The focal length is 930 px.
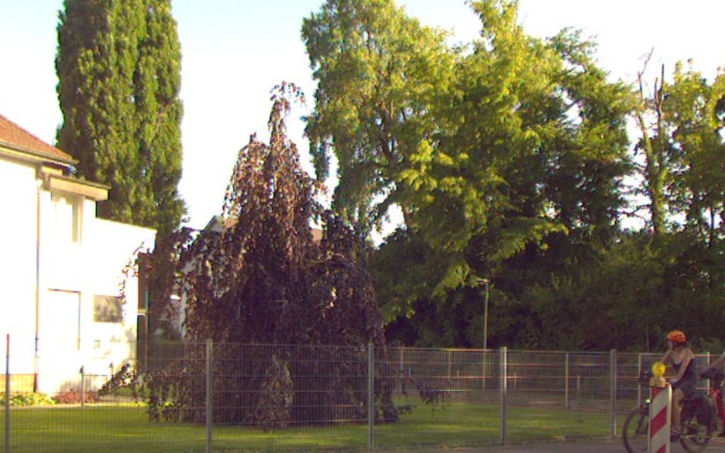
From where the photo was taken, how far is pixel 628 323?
1389 inches

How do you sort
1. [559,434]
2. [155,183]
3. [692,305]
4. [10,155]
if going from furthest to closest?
[155,183]
[692,305]
[10,155]
[559,434]

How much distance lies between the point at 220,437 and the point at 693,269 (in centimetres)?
2957

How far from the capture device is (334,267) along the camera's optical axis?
17788mm

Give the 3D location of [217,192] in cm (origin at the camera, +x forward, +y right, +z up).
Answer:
(1743, -270, 60)

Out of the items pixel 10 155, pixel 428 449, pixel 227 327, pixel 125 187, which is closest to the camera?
pixel 428 449

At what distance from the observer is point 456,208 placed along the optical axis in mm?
39186

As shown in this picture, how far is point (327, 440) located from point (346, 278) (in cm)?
697

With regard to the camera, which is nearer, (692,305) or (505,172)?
(692,305)

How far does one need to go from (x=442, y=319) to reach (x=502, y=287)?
2.88 meters

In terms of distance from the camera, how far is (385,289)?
41.5m

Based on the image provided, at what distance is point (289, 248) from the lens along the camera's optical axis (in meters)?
18.5

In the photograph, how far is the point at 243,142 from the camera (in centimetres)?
1802

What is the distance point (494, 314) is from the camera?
127 ft

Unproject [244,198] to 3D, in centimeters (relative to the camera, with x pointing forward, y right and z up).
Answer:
(2004, -253, 54)

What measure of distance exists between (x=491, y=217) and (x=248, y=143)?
22.1 metres

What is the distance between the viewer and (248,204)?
19.5 meters

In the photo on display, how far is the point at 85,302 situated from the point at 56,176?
391 centimetres

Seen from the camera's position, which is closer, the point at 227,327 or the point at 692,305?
the point at 227,327

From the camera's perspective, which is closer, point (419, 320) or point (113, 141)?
point (419, 320)

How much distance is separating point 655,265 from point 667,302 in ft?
16.4

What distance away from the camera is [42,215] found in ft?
92.1

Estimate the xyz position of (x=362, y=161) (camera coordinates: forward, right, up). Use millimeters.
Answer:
(59679, -15, 3865)
